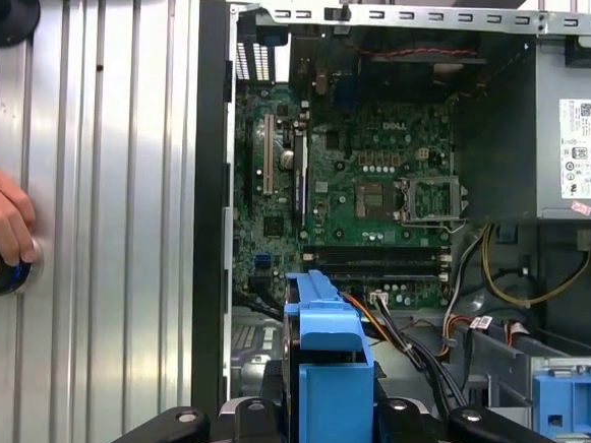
**Find the motherboard. Give the pixel, then the depth in metres. It may not be in the frame, in which case answer "not visible".**
(367,199), 0.445 m

**What distance is pixel (422,171) from the camera at, in metres?**
about 0.449 m

